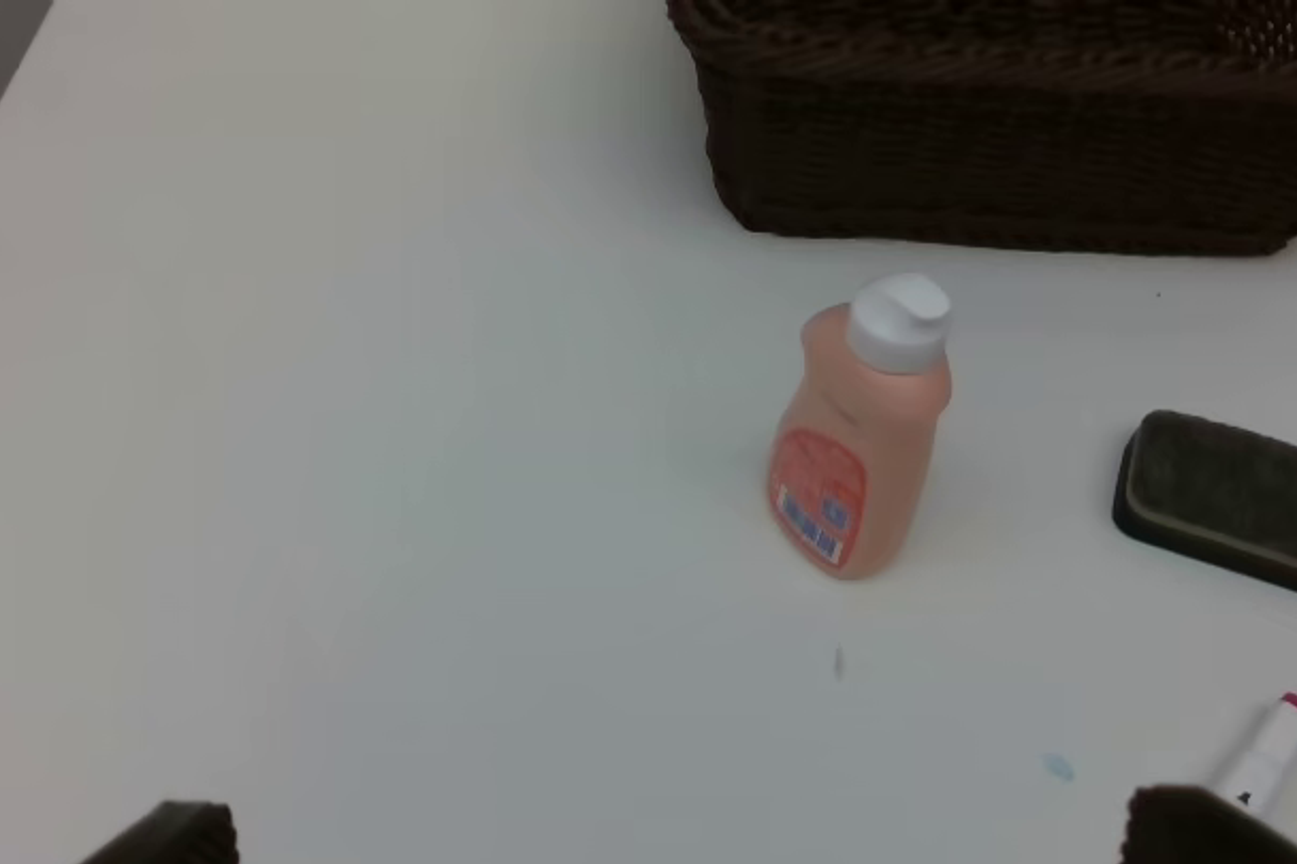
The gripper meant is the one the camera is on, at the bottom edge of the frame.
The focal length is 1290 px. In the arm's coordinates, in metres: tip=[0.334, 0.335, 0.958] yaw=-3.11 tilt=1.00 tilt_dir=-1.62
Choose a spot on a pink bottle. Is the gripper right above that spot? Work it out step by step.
Pink bottle: at (858, 438)
Going straight down, the gripper lands: below the image
Gap right in the image ≈ 0.081 m
Gap up in the image ≈ 0.180 m
Image right, in the arm's axes = (cos(yaw), sin(yaw)) = (cos(-3.11), sin(-3.11)) = (-1.000, -0.032)
Image up, in the arm's axes = (-sin(yaw), cos(yaw)) = (0.032, -1.000)
Move = gap right × image right + gap up × image up = 0.081 × (-1.000, -0.032) + 0.180 × (0.032, -1.000) = (-0.075, -0.183) m
Target = tip + move = (0.334, 0.335) + (-0.075, -0.183) = (0.259, 0.152) m
Length of the move = √((-0.075)² + (-0.183)²) = 0.198 m
Lined up (within 0.02 m)? 0.198 ≥ 0.02, so no
